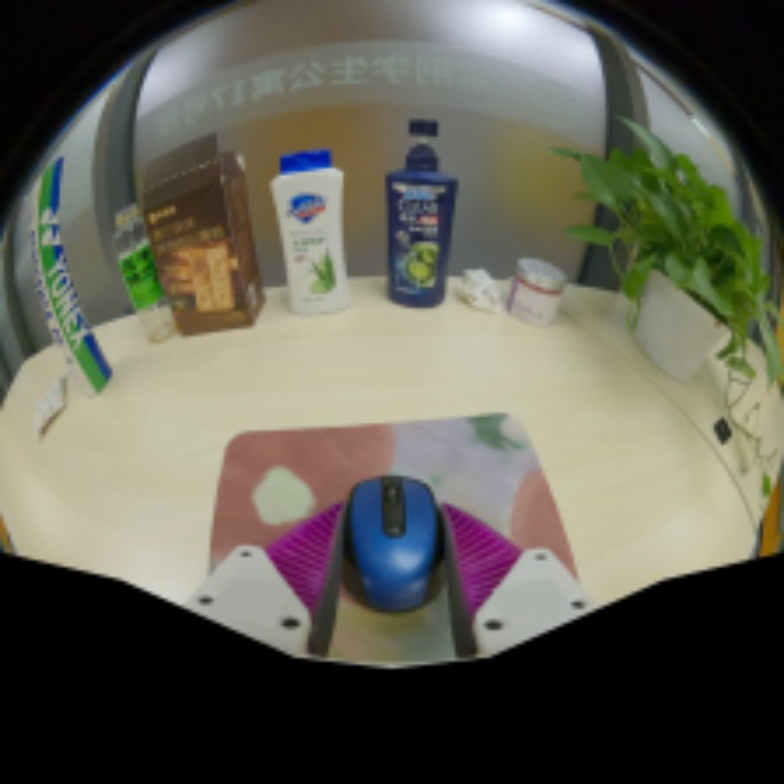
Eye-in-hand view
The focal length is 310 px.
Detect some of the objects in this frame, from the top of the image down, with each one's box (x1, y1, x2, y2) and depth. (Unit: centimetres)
dark blue shampoo bottle: [385, 119, 458, 308]; 27.8 cm
brown box: [144, 136, 266, 336]; 21.9 cm
white bottle: [270, 150, 350, 315]; 25.5 cm
small white can: [508, 259, 567, 326]; 33.3 cm
crumpled white tissue: [458, 270, 504, 312]; 37.3 cm
mouse pad: [210, 413, 578, 665]; 21.1 cm

